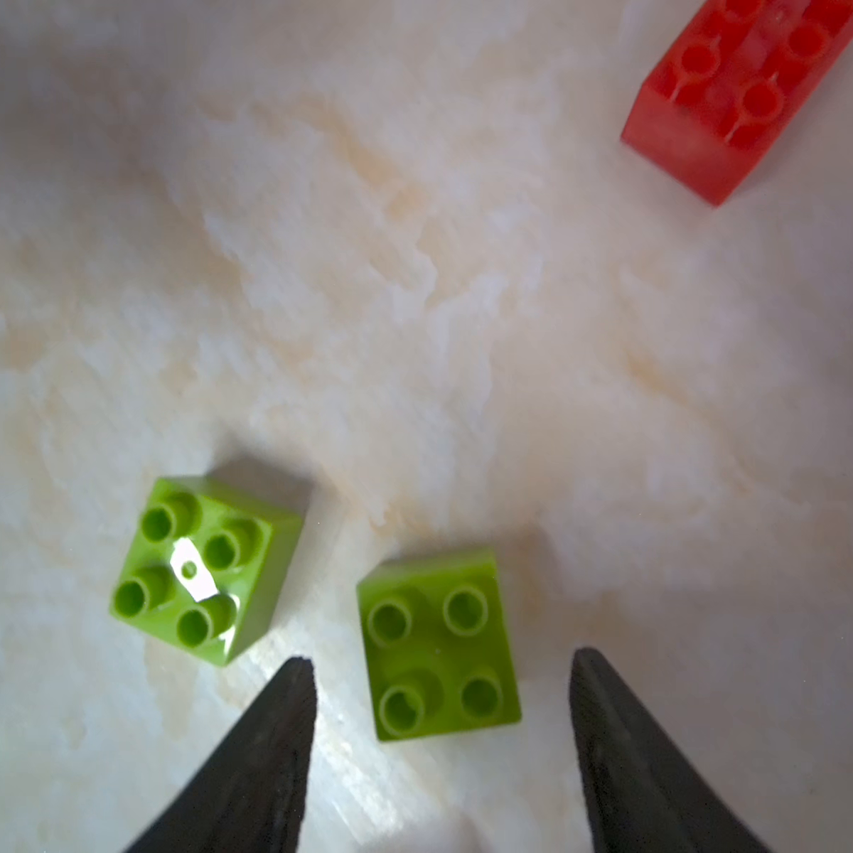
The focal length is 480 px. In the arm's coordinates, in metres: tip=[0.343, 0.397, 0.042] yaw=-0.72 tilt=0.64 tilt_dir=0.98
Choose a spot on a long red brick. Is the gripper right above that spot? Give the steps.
Long red brick: pixel (736, 96)
Going straight down, the gripper lands at: (446, 675)
Gap right in the image ≈ 0.065 m
Gap up in the image ≈ 0.118 m
Image right, in the arm's axes = (cos(yaw), sin(yaw)) = (cos(-0.72), sin(-0.72)) = (0.752, -0.659)
Image up, in the arm's axes = (-sin(yaw), cos(yaw)) = (0.659, 0.752)
Move = gap right × image right + gap up × image up = 0.065 × (0.752, -0.659) + 0.118 × (0.659, 0.752) = (0.127, 0.046) m
Goal = tip + move = (0.343, 0.397) + (0.127, 0.046) = (0.470, 0.443) m
Length of the move = √(0.127² + 0.046²) = 0.135 m
Lined up (within 0.02 m)? 0.135 ≥ 0.02, so no
